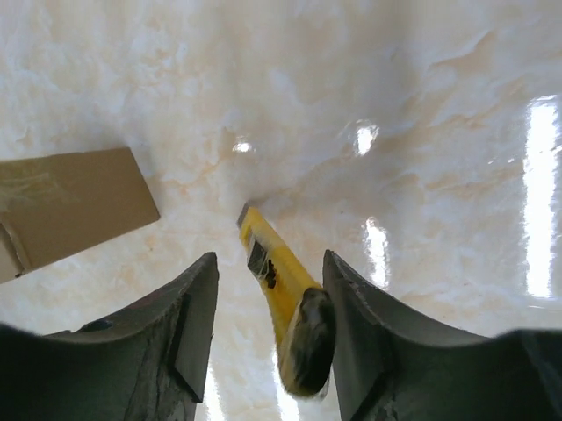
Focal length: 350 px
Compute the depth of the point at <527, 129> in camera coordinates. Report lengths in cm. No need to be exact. 16 cm, roughly.
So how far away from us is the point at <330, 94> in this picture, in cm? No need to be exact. Maybe 19 cm.
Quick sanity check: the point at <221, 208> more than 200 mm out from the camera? yes
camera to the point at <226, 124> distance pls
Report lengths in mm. I'd estimate 219 mm.
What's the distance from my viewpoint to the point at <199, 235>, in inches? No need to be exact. The camera is 10 in from the point at <199, 235>.
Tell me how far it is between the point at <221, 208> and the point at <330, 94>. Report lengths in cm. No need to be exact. About 10 cm.
